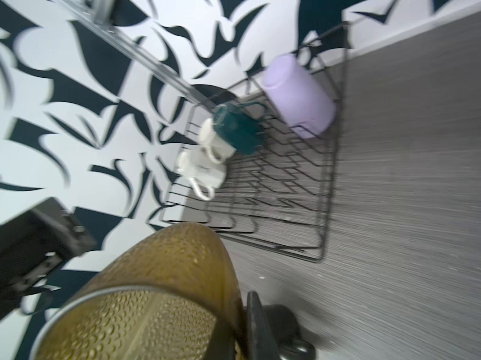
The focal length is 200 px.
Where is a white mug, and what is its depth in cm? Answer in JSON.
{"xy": [218, 147], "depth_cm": 52.3}
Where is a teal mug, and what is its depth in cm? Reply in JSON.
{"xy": [236, 127], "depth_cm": 43.4}
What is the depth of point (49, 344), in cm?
7.8
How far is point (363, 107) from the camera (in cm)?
37.1
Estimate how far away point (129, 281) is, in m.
0.070
